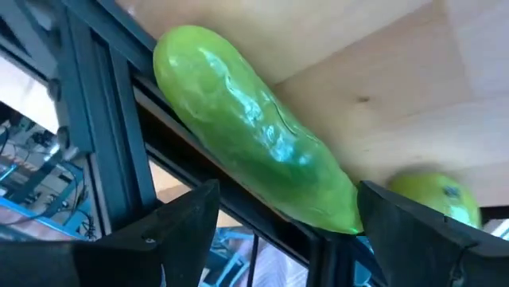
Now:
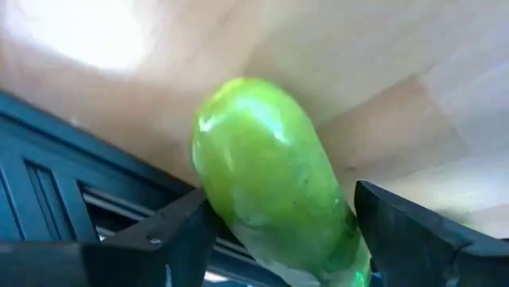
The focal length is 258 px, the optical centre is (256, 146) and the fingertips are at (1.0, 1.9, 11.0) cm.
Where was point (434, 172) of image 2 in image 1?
[439, 116]
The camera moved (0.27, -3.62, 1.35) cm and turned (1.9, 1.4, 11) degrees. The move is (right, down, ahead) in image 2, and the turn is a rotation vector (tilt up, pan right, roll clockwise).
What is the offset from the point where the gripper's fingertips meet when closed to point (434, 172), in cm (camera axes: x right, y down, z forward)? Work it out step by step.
In image 1: (439, 116)
Lens distortion: small
Corrected for the turn = (439, 116) rotated by (-1.9, -1.4, -11) degrees = (421, 92)
Parallax in y = 92 − 172 = -80 px
Pixels from centre = 92 − 146 = -54 px
Depth = (focal length × move down − pixels from centre × move ahead) / parallax = (258 × (-3.62) − (-54) × 1.35) / (-80) = (-933.96 − (-72.9)) / (-80) = -861.06 / (-80) = 10.8 cm
Right of the camera = (x − centre x) × depth / focal length = (434 − 256) × 10.8 / 258 = 7.5 cm
Down from the camera = (y − centre y) × depth / focal length = (172 − 146) × 10.8 / 258 = 1.1 cm
Offset = (right, down, depth) − fingertips = (7.5, 1.1, 10.8) − (1.0, 1.9, 11.0) = (6.5, -0.8, -0.2) cm
Would the fingertips close on that exact spot? no
